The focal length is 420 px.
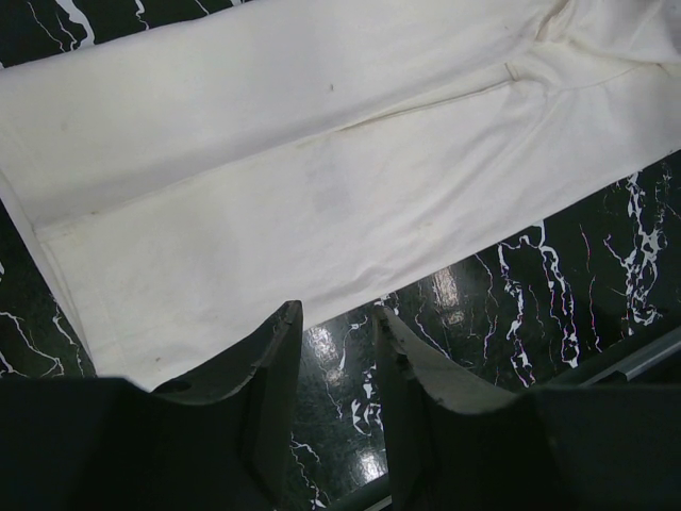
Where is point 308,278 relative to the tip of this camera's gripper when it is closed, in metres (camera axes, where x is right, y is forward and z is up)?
(-0.025, 0.178, 0.004)

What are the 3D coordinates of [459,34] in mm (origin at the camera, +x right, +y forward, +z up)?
(96, 338, 185)

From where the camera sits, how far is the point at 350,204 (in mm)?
330

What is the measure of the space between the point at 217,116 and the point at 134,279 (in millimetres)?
128

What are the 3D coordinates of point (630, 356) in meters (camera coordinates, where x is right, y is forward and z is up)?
(0.332, 0.472, -0.111)

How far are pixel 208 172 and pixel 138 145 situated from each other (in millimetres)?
48

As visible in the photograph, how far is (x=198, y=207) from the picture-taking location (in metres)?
0.295

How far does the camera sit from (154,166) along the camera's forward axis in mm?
284

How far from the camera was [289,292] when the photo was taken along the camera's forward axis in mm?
324

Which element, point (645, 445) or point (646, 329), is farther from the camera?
point (646, 329)

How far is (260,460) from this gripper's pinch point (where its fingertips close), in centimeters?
6.9

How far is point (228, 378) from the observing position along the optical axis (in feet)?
0.259

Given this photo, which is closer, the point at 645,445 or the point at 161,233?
the point at 645,445

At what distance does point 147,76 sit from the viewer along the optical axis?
0.275 metres

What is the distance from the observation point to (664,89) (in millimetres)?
427

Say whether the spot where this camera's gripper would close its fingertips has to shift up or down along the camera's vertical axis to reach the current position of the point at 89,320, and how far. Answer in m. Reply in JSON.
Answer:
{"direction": "down", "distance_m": 0.023}

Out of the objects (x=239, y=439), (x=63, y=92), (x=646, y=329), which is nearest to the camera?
(x=239, y=439)

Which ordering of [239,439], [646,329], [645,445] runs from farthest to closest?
[646,329]
[239,439]
[645,445]

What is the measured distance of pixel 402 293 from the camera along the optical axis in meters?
0.362

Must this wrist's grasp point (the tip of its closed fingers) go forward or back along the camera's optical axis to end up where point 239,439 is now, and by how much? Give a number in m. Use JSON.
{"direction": "back", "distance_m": 0.081}

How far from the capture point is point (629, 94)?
1.330 feet

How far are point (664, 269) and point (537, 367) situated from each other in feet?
0.650

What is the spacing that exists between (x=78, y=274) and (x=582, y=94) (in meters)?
0.449

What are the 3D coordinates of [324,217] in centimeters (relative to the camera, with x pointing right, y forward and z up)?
(-1.4, 32.5, 3.3)

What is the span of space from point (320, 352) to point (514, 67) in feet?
0.976

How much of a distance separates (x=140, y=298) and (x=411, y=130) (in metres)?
0.243
